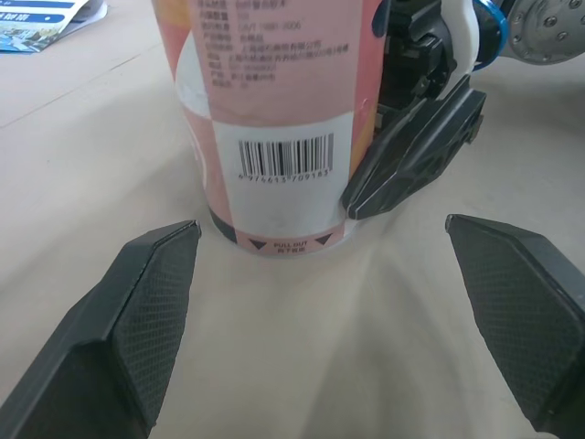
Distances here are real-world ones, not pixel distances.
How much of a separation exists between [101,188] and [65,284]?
5.5cm

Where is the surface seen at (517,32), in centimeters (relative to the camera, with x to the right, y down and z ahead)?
(11.8, -9.9, 18.7)

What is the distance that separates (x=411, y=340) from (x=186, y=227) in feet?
0.254

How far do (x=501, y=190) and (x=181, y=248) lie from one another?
0.146 m

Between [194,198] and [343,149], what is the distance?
0.270 ft

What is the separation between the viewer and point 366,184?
4.54 inches

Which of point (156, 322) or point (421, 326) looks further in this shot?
point (421, 326)

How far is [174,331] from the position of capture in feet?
0.261

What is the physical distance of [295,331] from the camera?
4.61 inches

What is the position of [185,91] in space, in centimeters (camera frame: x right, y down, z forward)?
(-3.0, -3.5, 9.9)

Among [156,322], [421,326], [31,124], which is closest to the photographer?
[156,322]

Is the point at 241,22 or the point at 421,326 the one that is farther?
the point at 421,326

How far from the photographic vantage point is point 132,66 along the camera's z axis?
0.272m

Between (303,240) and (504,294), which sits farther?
(303,240)

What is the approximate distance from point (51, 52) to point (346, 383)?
0.343 metres

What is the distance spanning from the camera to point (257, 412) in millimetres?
98

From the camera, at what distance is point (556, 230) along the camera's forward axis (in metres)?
0.147

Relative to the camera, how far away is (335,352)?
111mm

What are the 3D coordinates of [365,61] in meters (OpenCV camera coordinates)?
(0.018, -0.041, 0.092)

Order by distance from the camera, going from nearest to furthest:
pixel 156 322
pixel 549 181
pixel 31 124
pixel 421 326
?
1. pixel 156 322
2. pixel 421 326
3. pixel 549 181
4. pixel 31 124

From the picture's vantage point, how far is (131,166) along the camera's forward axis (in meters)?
0.181

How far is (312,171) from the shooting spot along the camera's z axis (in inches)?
4.21
